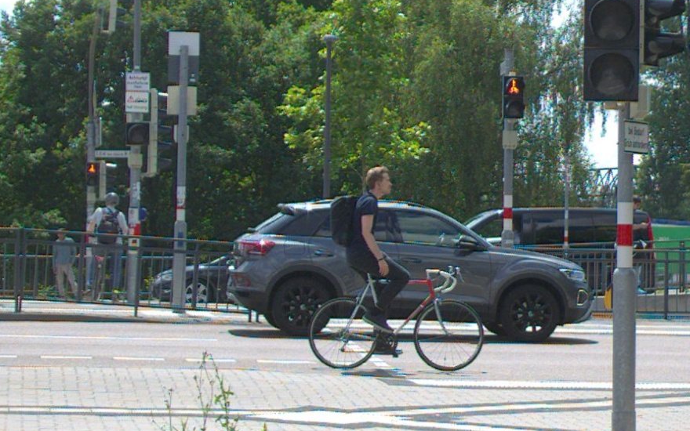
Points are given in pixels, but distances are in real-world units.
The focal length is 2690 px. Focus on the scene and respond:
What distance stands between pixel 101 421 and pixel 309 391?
3.07m

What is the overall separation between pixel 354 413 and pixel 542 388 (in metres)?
3.27

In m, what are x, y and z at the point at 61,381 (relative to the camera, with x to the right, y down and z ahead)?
(-2.38, 1.38, 22.67)

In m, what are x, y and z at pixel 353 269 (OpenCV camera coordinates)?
(0.08, 0.51, 25.13)

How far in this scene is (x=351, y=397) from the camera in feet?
72.2

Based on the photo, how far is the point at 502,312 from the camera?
99.9ft

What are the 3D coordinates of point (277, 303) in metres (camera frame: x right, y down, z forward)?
(-0.76, 0.99, 30.27)

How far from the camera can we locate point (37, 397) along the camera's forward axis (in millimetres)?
21706

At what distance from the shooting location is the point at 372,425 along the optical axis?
64.5ft

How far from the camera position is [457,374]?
2526 cm

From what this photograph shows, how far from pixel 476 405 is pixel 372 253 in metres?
3.42

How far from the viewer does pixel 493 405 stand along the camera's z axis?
21948mm

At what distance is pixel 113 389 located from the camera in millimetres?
22016

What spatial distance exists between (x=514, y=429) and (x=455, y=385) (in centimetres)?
461

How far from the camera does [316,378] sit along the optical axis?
2339 centimetres

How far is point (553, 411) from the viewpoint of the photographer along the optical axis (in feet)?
70.7
